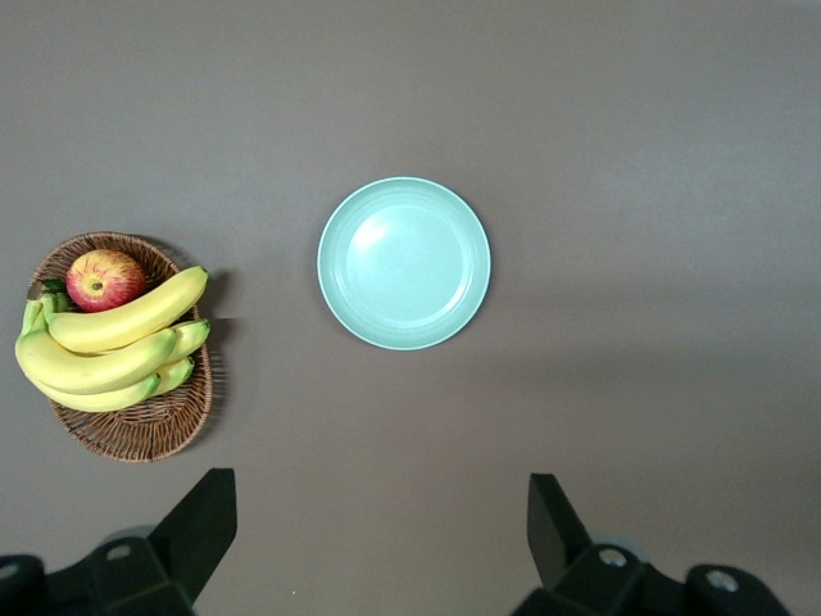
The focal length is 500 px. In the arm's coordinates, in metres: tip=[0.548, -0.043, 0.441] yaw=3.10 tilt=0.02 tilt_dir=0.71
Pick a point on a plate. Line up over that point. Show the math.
Plate: at (403, 259)
Spot straight below the gripper: (412, 328)
Gap right in the image: about -0.008 m
Gap up in the image: about 0.082 m
Image right, in the arm's axes = (cos(yaw), sin(yaw)) = (cos(3.10), sin(3.10)) = (-0.999, 0.042)
Image up, in the arm's axes = (-sin(yaw), cos(yaw)) = (-0.042, -0.999)
Move = gap right * image right + gap up * image up = -0.008 * (-0.999, 0.042) + 0.082 * (-0.042, -0.999) = (0.005, -0.082) m
New position = tip + move = (0.548, -0.043) + (0.005, -0.082) = (0.553, -0.125) m
Length of the move = sqrt(0.005^2 + (-0.082)^2) = 0.082 m
Lined up before the move (within 0.02 m)? 0.082 >= 0.02, so no
